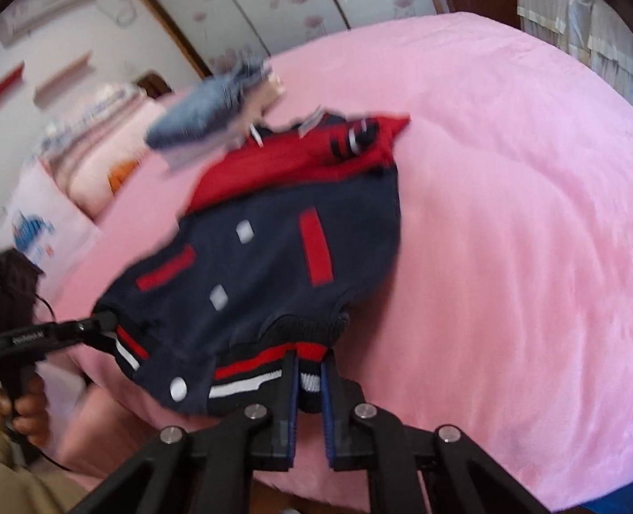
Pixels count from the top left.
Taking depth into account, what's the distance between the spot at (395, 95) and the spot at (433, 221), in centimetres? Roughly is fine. approx 29cm
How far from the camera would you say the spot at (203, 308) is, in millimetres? 232mm, roughly.
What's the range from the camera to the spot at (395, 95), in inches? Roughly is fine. I'd say 14in.
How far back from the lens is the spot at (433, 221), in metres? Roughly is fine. Around 0.20m.
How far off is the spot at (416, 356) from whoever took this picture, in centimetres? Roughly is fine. 15cm or so.
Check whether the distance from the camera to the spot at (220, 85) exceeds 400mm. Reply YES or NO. YES
